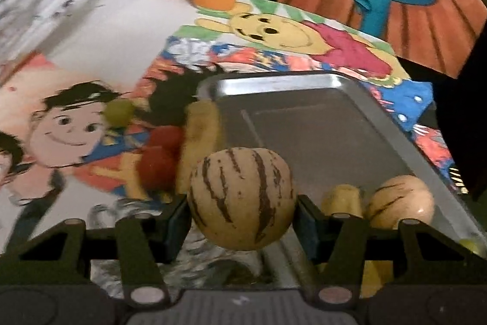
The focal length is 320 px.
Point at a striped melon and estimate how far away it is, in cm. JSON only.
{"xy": [242, 196], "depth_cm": 12.6}
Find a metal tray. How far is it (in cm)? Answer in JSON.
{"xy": [329, 102], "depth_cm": 36.0}
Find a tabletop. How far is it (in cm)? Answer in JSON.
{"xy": [74, 128], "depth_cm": 25.5}
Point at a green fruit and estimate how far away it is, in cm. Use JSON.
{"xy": [120, 110], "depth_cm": 26.0}
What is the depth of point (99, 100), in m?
0.291
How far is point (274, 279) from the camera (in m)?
0.182
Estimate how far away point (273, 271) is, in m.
0.182
